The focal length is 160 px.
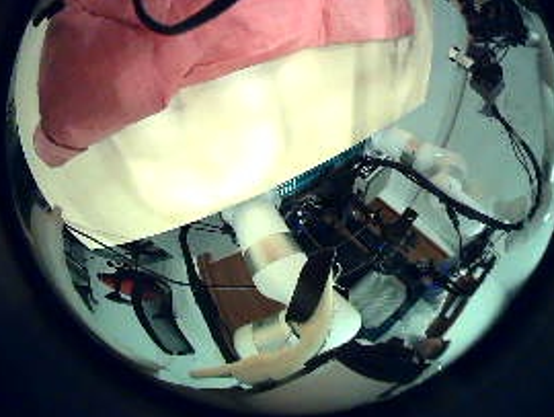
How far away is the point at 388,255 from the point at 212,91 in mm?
401

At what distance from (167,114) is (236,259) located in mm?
1677

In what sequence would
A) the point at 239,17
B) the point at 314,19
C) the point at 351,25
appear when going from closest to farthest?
the point at 239,17
the point at 314,19
the point at 351,25

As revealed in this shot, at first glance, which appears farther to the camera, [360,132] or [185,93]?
[360,132]

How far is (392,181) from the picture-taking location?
4.506ft

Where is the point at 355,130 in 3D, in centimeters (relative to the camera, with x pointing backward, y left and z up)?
(-28.8, -17.8, 15.8)

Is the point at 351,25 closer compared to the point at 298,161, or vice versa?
the point at 351,25

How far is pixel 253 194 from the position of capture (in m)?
0.29

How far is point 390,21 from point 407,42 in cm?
12.3

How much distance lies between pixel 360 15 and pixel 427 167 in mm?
407

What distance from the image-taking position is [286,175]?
289mm

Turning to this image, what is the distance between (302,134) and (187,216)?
0.796 ft

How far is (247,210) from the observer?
0.981ft

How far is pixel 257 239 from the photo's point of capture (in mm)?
267

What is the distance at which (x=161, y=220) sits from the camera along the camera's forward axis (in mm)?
247

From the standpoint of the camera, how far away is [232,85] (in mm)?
132

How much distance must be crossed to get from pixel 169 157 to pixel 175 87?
0.10m

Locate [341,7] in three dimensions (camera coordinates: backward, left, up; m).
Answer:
(-0.068, -0.085, 0.238)

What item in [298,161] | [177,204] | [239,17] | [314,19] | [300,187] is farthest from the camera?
[300,187]

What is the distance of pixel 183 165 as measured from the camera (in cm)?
18.8

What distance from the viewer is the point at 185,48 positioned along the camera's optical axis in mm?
61

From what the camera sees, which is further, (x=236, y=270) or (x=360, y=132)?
(x=236, y=270)

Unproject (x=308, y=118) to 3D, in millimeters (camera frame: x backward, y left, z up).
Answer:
(-211, -51, 137)
